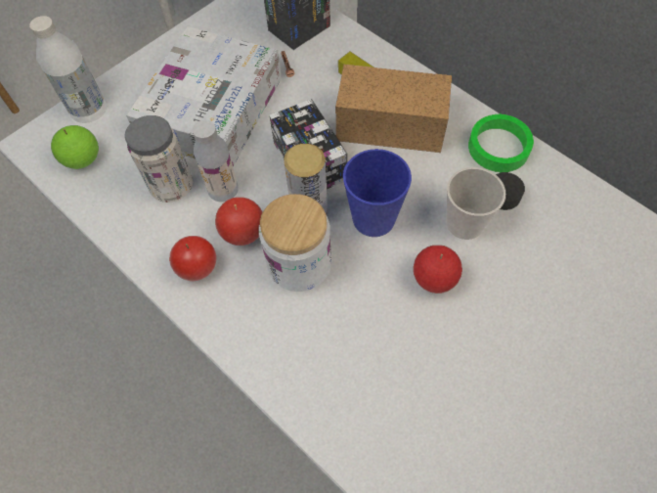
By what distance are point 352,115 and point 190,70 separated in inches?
10.57

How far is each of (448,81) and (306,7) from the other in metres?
0.28

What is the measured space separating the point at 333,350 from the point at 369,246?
0.16m

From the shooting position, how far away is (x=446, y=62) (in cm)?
138.6

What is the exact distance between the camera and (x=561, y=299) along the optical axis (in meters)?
0.80

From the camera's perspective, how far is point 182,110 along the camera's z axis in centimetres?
89.7

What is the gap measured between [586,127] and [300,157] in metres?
0.74

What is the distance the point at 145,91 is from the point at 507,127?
568mm

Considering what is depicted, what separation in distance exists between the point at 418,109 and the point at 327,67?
232 millimetres

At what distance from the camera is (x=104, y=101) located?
0.98 meters

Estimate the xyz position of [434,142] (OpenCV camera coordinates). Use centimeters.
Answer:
(16.3, -15.9, 90.7)

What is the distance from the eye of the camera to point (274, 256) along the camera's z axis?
0.74 metres

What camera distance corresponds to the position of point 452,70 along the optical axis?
1391mm

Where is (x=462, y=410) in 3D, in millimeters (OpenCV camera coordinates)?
(168, 204, 736)

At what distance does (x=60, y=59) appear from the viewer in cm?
86.3

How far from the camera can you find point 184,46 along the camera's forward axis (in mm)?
961

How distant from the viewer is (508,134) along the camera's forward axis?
3.091 ft

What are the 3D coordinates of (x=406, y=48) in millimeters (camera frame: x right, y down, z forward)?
(192, -486, 1456)
